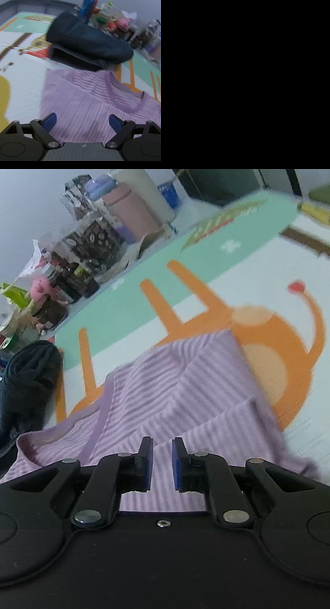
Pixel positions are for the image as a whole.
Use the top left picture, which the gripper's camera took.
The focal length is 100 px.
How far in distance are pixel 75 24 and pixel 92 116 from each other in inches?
11.04

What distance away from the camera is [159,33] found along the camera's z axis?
457 millimetres

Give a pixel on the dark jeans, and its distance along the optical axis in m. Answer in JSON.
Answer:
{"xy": [88, 49], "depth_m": 0.272}

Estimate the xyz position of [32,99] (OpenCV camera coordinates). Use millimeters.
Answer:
(-109, 41, 205)

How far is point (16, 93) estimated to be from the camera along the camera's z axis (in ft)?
0.66

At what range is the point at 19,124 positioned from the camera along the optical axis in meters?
0.08

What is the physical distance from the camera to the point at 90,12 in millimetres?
416

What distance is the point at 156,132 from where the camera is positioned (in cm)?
6.2

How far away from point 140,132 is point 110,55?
231 mm

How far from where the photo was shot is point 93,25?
46.4 cm

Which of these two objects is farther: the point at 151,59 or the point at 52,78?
the point at 151,59

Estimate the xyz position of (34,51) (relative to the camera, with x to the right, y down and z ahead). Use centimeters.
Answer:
(-14.6, -9.6, 29.2)

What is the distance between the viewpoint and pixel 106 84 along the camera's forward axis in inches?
10.21

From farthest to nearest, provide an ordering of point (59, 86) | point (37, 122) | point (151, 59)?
point (151, 59) → point (59, 86) → point (37, 122)

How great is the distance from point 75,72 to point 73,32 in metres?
0.12

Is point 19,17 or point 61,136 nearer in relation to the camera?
point 61,136

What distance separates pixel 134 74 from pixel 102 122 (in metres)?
0.27

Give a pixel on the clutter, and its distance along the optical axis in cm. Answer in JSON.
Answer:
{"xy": [118, 23], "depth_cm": 48.6}

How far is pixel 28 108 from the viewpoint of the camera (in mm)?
192
